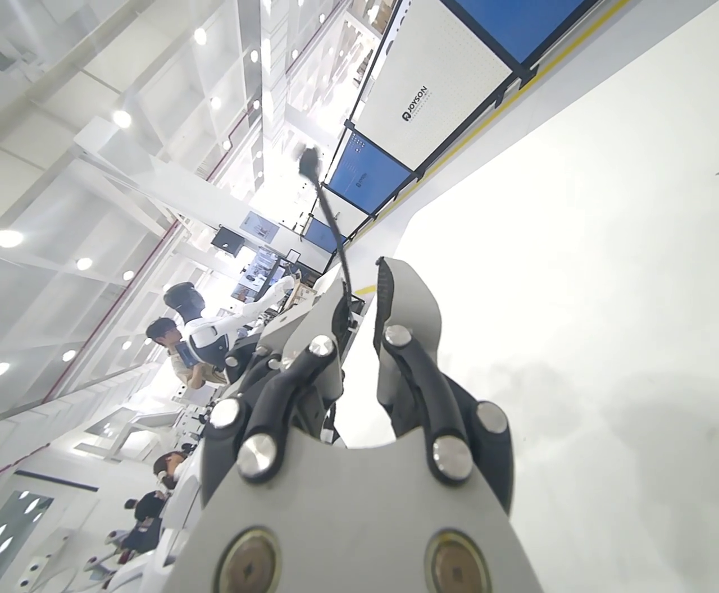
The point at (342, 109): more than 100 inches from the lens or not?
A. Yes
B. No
A
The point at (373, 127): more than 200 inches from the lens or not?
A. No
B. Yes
A
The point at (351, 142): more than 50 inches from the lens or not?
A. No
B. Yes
B
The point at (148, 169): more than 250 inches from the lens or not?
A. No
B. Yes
A
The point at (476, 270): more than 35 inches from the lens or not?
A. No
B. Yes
A
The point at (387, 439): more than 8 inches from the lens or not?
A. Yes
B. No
A
